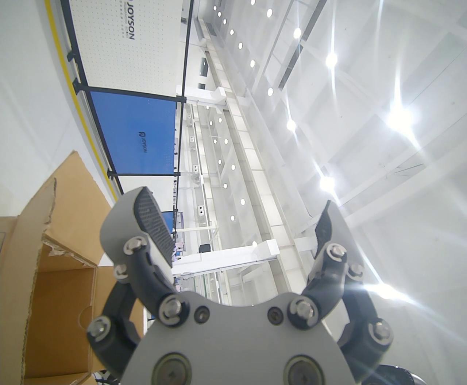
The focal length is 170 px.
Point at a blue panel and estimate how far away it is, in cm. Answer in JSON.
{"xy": [135, 141], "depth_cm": 239.0}
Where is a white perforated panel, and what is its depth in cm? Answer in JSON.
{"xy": [128, 47], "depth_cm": 158.1}
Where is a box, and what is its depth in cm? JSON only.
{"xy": [54, 291], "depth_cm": 36.2}
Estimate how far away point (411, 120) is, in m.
2.849
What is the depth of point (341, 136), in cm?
399.0
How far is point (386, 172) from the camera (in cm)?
328.3
